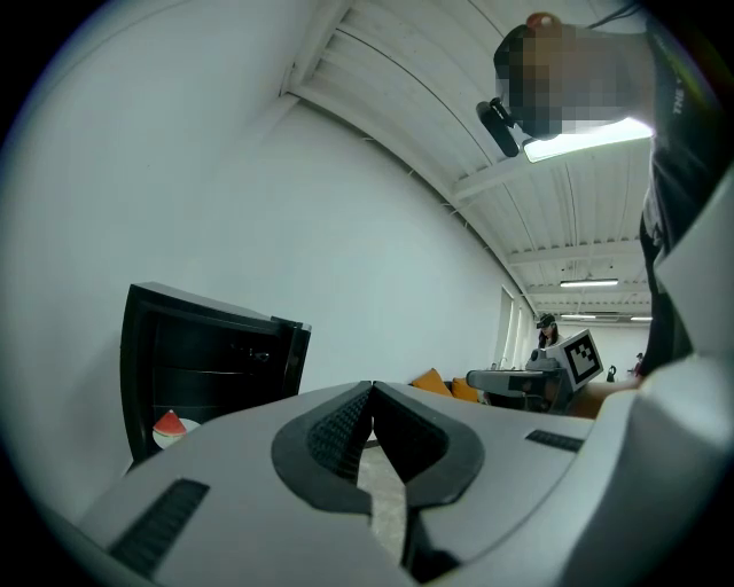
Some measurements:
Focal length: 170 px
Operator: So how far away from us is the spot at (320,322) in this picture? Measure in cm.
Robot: I'd estimate 109.7 centimeters.
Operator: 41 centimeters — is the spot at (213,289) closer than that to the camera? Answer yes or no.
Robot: No.
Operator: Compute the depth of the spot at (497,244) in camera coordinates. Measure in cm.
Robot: It's roughly 237.9 centimeters from the lens.
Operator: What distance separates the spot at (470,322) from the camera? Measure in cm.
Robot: Around 204.8 centimeters.
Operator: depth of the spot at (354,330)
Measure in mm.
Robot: It's about 1226 millimeters away.
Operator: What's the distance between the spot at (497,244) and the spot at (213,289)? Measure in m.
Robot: Looks like 3.414 meters.
